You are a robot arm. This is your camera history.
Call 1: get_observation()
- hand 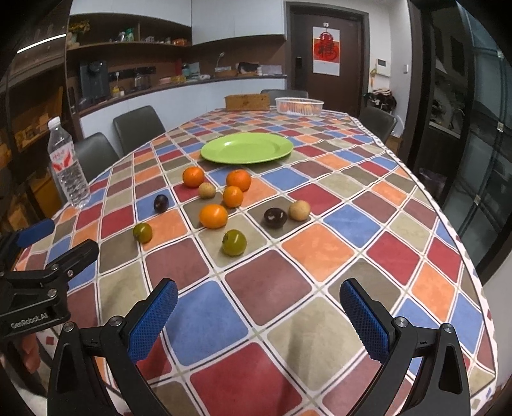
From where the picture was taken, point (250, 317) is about 16.0 centimetres away.
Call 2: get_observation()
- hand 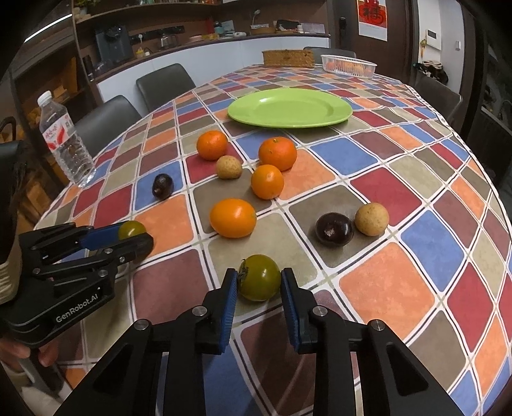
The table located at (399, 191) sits 17.1 centimetres from the camera.
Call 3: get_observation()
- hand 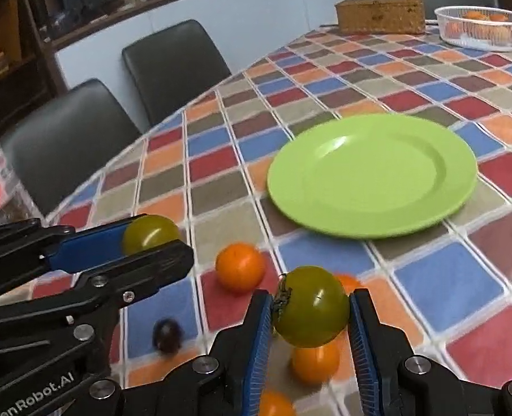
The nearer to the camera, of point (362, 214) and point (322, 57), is point (362, 214).
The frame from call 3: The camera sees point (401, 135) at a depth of 37.9 centimetres.
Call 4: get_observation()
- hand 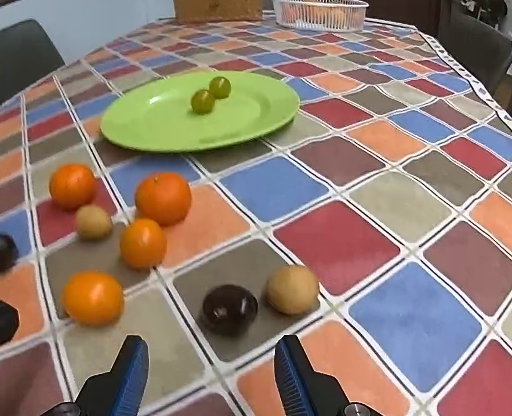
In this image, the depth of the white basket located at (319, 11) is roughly 77.7 centimetres.
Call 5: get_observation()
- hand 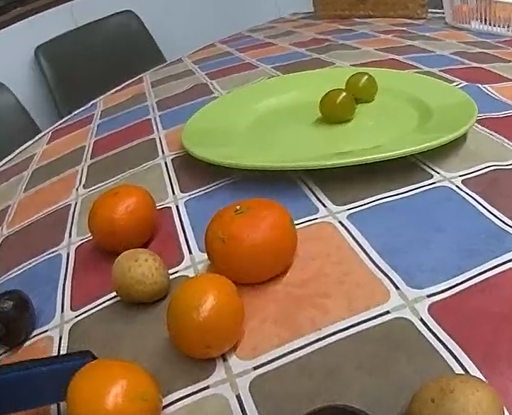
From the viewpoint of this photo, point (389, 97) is 35.5 centimetres away.
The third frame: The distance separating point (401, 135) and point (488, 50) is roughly 49.1 centimetres.
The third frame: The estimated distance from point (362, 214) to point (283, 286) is 20.5 centimetres.
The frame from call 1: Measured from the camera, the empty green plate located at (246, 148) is 46.3 centimetres away.
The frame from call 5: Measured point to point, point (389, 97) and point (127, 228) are 24.4 centimetres apart.
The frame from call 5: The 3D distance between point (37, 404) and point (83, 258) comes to 12.1 centimetres.
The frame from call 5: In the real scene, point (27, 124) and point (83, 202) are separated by 69.8 centimetres, point to point.
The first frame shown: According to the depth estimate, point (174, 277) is 19.3 centimetres from the camera.
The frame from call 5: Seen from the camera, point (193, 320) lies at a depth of 14.9 centimetres.
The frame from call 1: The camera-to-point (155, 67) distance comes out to 137.3 centimetres.
